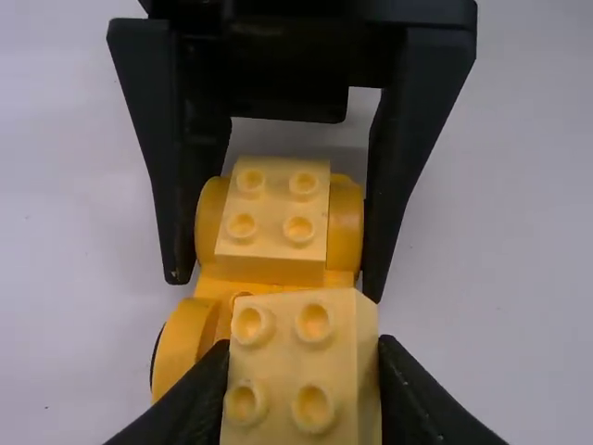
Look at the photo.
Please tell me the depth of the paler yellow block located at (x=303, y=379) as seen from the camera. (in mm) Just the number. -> 78
